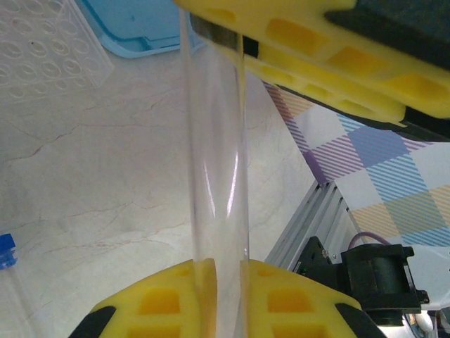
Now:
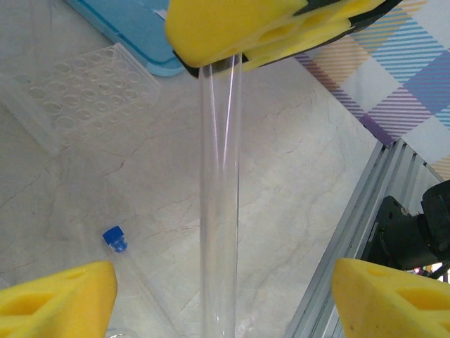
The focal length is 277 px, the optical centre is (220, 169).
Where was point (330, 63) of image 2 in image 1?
[290, 93]
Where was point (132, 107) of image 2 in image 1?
[70, 81]
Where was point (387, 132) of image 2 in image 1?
[323, 172]
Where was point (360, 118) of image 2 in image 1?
[304, 153]
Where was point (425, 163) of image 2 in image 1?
[347, 209]
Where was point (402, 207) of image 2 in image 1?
[323, 249]
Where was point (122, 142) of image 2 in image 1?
[45, 122]
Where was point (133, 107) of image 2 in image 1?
[71, 81]
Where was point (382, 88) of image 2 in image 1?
[329, 131]
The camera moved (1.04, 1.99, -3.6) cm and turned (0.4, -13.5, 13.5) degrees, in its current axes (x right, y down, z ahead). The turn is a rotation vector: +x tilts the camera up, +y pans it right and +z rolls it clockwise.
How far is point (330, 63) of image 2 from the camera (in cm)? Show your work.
In image 1: (290, 93)
Lens distortion: small
With the camera's turn undone = (290, 93) rotated by (-0.4, 13.5, -13.5) degrees = (342, 65)
Shift in x = 342 − 330 = 12 px
Pixels from centre = 342 − 220 = 122 px
Depth = (focal length × move right − pixels from centre × move ahead) ÷ shift = (277 × 1.04 − 122 × (-3.6)) ÷ 12 = (288.08 − (-439.2)) ÷ 12 = 727.28 ÷ 12 = 60.6 cm
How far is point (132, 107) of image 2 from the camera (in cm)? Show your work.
In image 1: (70, 81)
Lens distortion: small
With the camera's turn undone = (70, 81) rotated by (-0.4, 13.5, -13.5) degrees = (132, 118)
Shift in y = 118 − 107 = 11 px
Pixels from centre = 118 − 169 = -51 px
Depth = (focal length × move down − pixels from centre × move ahead) ÷ shift = (277 × 1.99 − (-51) × (-3.6)) ÷ 11 = (551.23 − 183.6) ÷ 11 = 367.63 ÷ 11 = 33.4 cm
